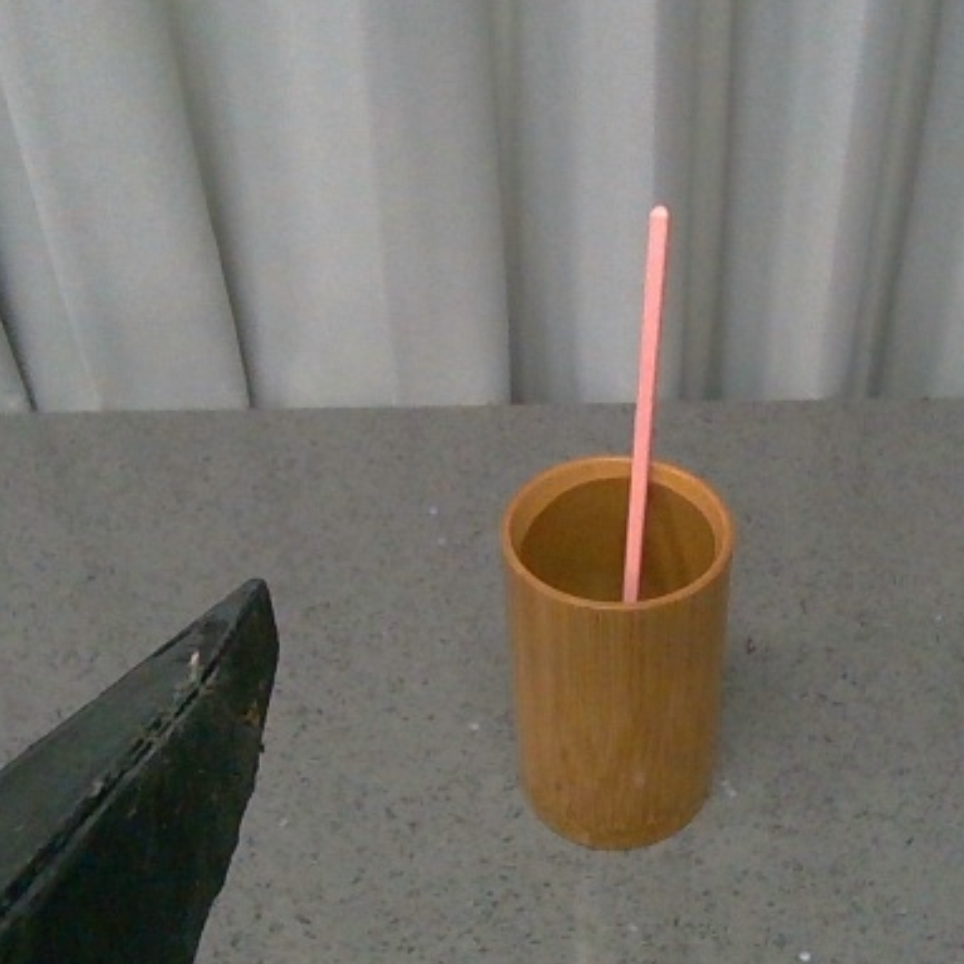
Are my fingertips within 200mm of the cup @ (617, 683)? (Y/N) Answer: N
